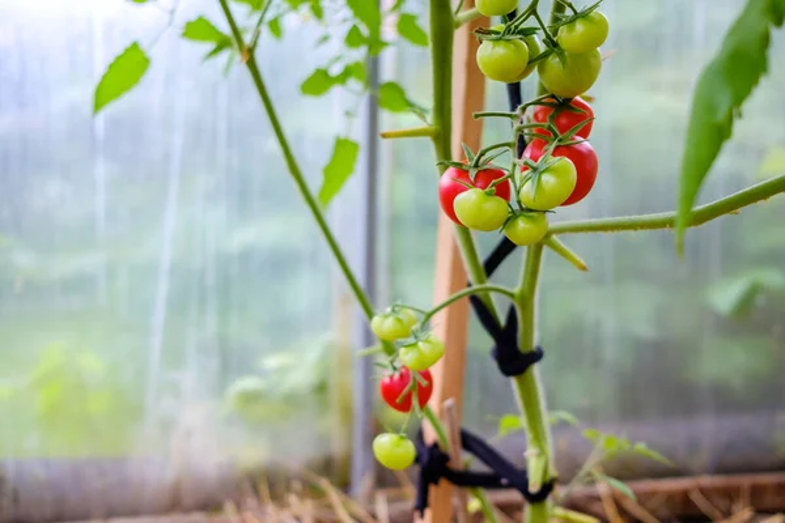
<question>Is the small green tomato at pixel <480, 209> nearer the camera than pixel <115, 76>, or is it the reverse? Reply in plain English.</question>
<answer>The small green tomato at pixel <480, 209> sits closer.</answer>
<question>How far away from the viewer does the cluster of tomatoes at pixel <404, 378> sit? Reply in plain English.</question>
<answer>Approximately 49.0 centimetres.</answer>
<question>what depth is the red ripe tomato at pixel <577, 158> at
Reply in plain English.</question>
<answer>About 39.4 centimetres from the camera.</answer>
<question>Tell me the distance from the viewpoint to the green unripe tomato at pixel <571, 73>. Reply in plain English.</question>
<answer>About 38.3 centimetres.</answer>
